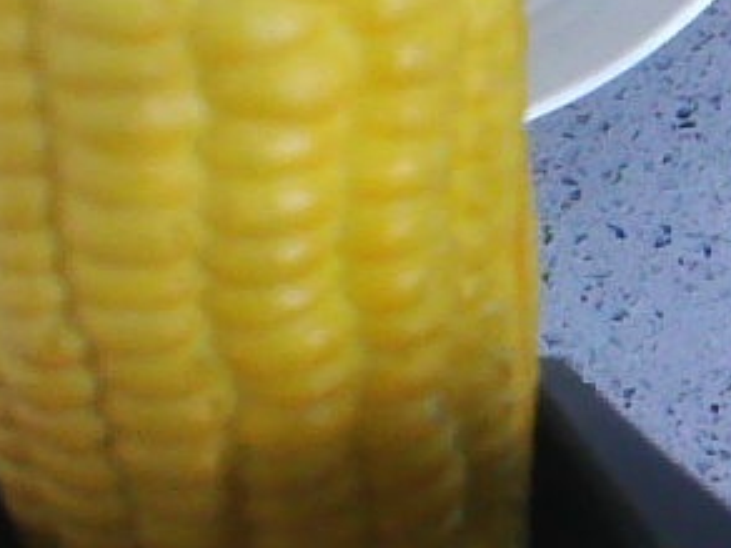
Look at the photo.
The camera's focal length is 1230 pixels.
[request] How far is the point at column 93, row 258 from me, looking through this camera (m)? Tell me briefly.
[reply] 0.080 metres, roughly.
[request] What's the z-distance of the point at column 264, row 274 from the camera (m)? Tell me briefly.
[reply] It's roughly 0.081 metres from the lens.
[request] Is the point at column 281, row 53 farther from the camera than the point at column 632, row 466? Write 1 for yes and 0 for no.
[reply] 0
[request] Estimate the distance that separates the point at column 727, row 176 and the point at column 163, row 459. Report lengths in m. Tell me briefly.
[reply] About 0.182 metres apart.
